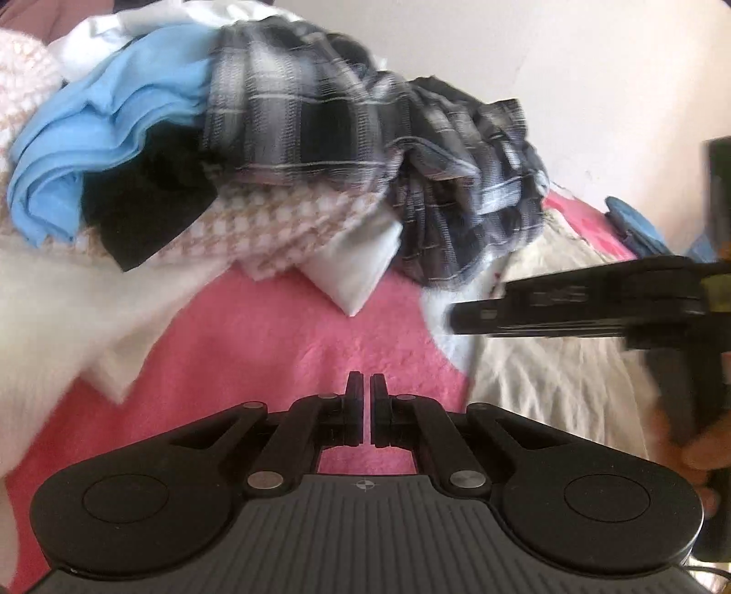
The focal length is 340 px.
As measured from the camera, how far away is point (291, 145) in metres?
0.131

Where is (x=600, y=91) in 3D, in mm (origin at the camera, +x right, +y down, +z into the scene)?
(925, -842, 922)

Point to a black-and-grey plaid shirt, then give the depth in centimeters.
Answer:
(346, 136), 13.9 centimeters

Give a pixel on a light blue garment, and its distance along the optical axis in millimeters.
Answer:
[105,136], 89 millimeters

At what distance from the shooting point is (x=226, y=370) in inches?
6.39

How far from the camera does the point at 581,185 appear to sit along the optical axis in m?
1.203

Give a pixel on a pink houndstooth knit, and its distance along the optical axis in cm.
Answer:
(273, 228), 16.8 cm

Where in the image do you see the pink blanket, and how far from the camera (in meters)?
[273, 357], 0.176 meters

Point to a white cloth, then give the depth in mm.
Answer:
[360,270], 209 mm

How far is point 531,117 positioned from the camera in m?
1.116

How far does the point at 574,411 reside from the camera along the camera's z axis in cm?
21.0

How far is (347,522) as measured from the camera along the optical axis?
0.162 ft

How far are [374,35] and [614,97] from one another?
3.330ft

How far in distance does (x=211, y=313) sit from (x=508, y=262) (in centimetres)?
26.0

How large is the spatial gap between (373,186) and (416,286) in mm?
100

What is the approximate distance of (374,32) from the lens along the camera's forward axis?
1094mm

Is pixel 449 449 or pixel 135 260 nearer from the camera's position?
pixel 449 449

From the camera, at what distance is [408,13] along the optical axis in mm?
1004

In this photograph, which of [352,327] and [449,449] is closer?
[449,449]

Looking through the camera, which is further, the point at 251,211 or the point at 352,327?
the point at 352,327

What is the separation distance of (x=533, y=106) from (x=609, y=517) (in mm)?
1468

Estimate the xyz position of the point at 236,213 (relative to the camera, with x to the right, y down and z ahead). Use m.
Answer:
(-0.062, -0.043, 0.151)
